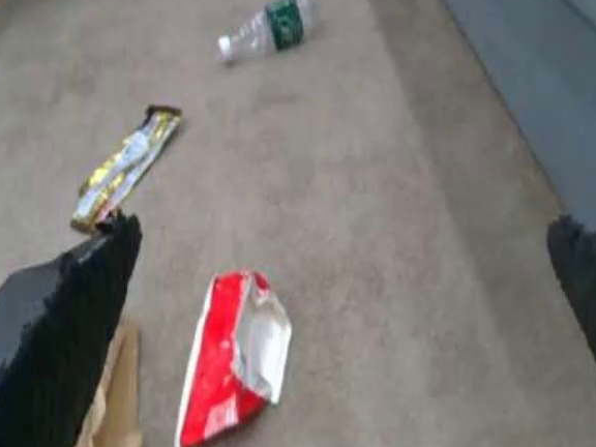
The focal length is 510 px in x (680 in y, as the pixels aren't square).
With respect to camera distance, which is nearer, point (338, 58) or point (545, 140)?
point (545, 140)

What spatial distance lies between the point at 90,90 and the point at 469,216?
69.7 centimetres

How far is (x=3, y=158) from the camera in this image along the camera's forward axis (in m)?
0.84

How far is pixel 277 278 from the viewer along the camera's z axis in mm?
571

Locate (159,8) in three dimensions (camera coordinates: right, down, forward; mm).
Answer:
(-297, -349, 1095)

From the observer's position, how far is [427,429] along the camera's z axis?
0.43 meters

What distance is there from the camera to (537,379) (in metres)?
0.44

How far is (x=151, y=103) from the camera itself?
33.86 inches

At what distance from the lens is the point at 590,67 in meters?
0.46

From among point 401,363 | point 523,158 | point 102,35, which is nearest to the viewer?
point 401,363

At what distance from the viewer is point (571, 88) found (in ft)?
1.62

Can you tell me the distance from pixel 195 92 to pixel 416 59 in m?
0.37

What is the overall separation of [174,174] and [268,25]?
27.4 cm

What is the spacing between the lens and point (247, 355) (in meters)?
0.47

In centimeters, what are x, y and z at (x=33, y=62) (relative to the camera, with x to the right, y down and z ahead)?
(-54.3, -24.9, 104.3)

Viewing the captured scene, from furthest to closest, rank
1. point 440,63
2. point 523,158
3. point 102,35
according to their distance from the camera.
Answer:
point 102,35
point 440,63
point 523,158

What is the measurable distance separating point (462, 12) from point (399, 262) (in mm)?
399

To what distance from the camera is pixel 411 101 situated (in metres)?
0.73

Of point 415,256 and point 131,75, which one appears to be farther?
point 131,75

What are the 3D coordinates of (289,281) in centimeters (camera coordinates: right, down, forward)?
(-0.9, 4.9, 56.5)

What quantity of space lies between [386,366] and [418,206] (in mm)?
179

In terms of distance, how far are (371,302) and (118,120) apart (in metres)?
0.53
